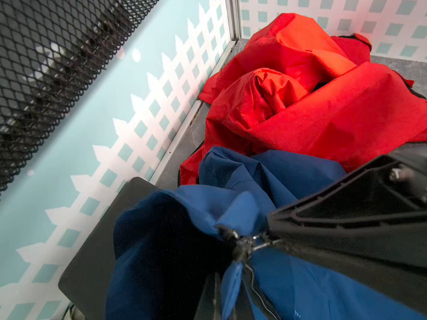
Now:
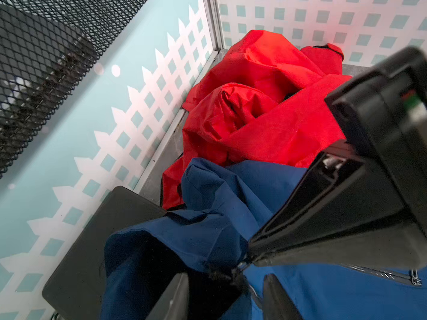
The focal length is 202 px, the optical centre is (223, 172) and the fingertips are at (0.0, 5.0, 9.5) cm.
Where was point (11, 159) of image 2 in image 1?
[42, 137]
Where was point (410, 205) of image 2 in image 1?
out of view
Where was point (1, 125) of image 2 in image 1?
[34, 97]
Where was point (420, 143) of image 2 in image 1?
out of view
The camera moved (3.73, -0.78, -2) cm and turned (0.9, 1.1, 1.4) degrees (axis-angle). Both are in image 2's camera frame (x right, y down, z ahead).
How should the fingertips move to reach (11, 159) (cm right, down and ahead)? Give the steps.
Match in image 1: (42, 137)
Lens distortion: small
Corrected for the turn = (42, 137) rotated by (-0.9, -1.1, -1.4) degrees = (35, 144)
Shift in x = 35 - 11 = 24 px
Pixels from centre = 35 - 223 = -188 px
Depth = (focal length · move right - pixels from centre · move ahead) / shift = (202 · 3.73 - (-188) · (-2)) / 24 = (753.46 - 376) / 24 = 377.46 / 24 = 15.7 cm
Right of the camera = (x - centre x) · depth / focal length = (11 - 223) · 15.7 / 202 = -16.5 cm
Down from the camera = (y - centre y) · depth / focal length = (159 - 172) · 15.7 / 202 = -1.0 cm
Offset = (right, down, depth) - fingertips = (-16.5, -1.0, 15.7) - (0.0, 5.0, 9.5) = (-16.5, -6.0, 6.2) cm
Is that point where the fingertips would close? no
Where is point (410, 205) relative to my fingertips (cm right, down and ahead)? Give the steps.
Match in image 1: out of view, so can't triangulate
Depth ≈ 8.1 cm
Right of the camera = (x - centre x) · depth / focal length = (410 - 223) · 8.1 / 202 = 7.5 cm
Down from the camera = (y - centre y) · depth / focal length = (205 - 172) · 8.1 / 202 = 1.3 cm
Offset = (right, down, depth) - fingertips = (7.5, 1.3, 8.1) - (0.0, 5.0, 9.5) = (7.5, -3.7, -1.4) cm
Is that point where the fingertips would close? no
